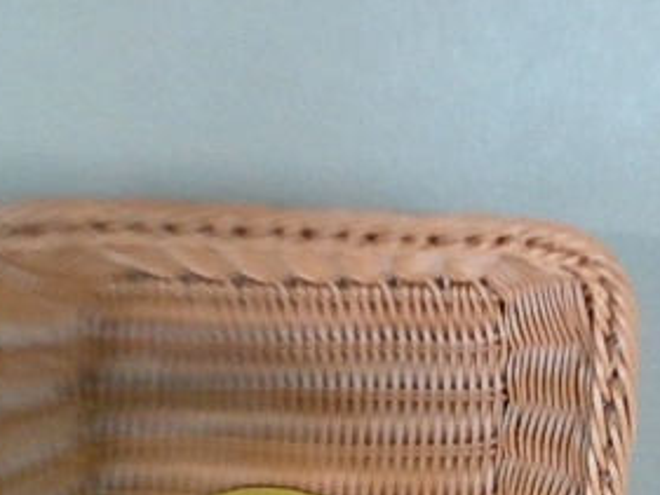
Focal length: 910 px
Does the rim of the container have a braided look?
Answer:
Yes, the rim has a braided look.
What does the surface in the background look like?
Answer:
It is a plain, pale blue-grey surface.
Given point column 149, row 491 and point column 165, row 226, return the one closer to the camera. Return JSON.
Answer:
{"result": "point column 165, row 226"}
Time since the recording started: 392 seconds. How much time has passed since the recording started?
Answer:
392 seconds have passed since the recording started.
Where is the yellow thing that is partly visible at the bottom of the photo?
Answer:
The yellow thing appears to be in the woven basket.
